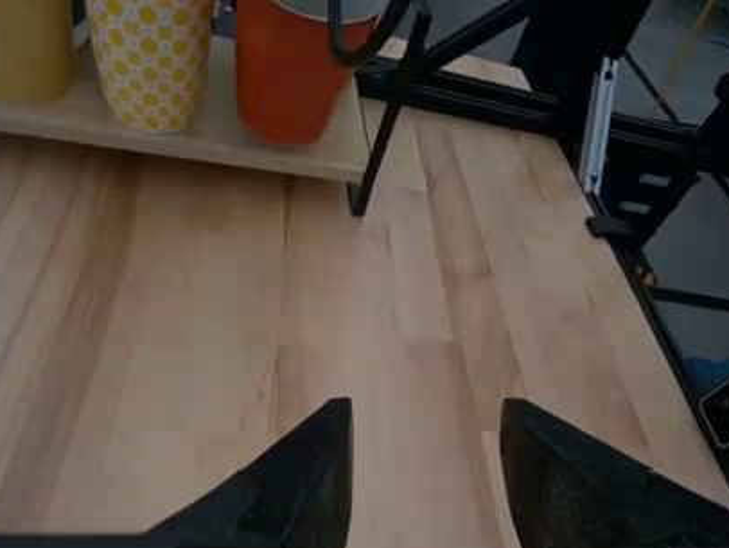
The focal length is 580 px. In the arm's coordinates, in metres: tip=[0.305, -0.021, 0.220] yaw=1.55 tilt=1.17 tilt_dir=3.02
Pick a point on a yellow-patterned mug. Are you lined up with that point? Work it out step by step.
Yellow-patterned mug: pixel (148, 33)
Spot straight below the gripper: below the image
Error right in the image: about -0.156 m
Error up in the image: about 0.347 m
Image right, in the arm's axes = (cos(yaw), sin(yaw)) = (cos(1.55), sin(1.55)) = (0.021, 1.000)
Image up, in the arm's axes = (-sin(yaw), cos(yaw)) = (-1.000, 0.021)
Move = error right * image right + error up * image up = -0.156 * (0.021, 1.000) + 0.347 * (-1.000, 0.021) = (-0.350, -0.149) m
New position = tip + move = (0.305, -0.021) + (-0.350, -0.149) = (-0.045, -0.170) m
Length of the move = sqrt((-0.350)^2 + (-0.149)^2) = 0.380 m
Lined up (within 0.02 m)? 0.380 >= 0.02, so no
